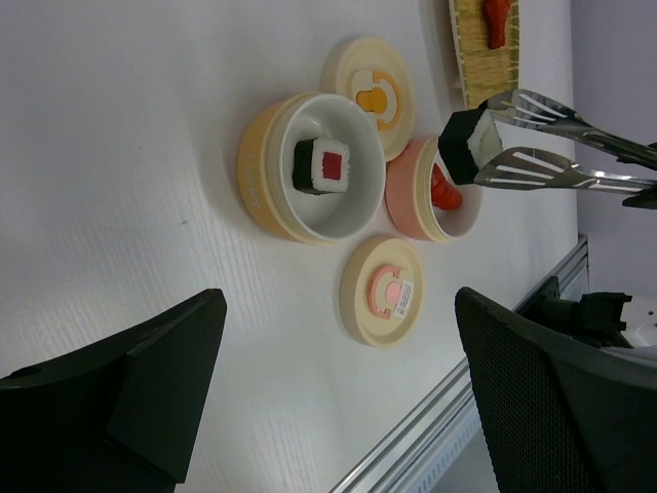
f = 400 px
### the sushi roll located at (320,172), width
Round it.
It measures about 4 centimeters.

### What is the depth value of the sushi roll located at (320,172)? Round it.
Its depth is about 31 centimeters.

